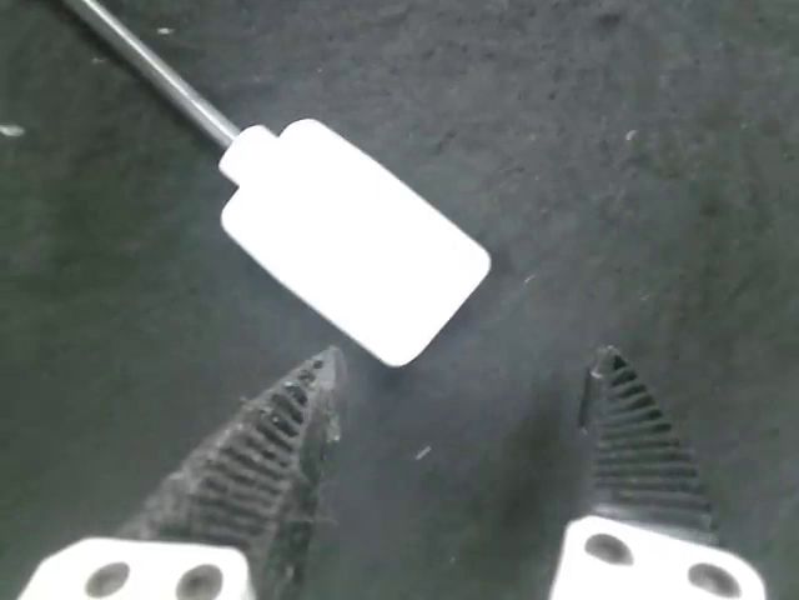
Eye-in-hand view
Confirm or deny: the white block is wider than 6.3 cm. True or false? false
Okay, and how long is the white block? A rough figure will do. 6 cm
